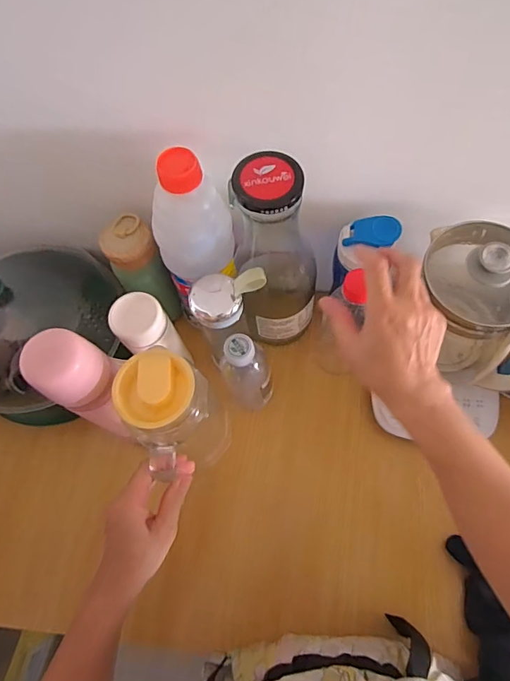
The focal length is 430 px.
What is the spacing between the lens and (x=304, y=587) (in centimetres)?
51.5

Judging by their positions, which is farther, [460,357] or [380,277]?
[460,357]

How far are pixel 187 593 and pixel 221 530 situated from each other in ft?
0.263

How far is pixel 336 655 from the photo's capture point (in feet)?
1.344

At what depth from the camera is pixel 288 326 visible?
56.4 cm

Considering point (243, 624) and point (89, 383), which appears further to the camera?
point (243, 624)

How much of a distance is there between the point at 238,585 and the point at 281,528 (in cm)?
8.3

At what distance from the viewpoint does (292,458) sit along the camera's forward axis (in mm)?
576

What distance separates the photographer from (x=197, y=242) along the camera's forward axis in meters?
0.467

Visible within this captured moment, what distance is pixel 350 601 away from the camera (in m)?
0.500

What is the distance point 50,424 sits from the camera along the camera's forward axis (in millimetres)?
613

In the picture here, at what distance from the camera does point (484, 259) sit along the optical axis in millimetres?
407

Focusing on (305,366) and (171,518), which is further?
(305,366)

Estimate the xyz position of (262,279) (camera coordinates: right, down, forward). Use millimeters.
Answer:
(10, -64, 462)

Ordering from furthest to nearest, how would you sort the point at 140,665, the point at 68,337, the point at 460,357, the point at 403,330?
the point at 140,665 > the point at 460,357 > the point at 68,337 > the point at 403,330

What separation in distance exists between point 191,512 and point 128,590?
6.67 inches

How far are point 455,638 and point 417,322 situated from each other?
385 millimetres

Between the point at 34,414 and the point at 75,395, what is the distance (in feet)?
0.817

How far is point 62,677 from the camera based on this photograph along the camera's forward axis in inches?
14.45

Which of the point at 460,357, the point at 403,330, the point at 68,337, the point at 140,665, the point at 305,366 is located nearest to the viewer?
the point at 403,330

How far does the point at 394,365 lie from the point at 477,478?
109 mm

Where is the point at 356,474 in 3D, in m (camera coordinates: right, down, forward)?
(0.137, 0.178, 0.559)

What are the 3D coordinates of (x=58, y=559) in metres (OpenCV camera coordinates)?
(-0.251, 0.285, 0.571)
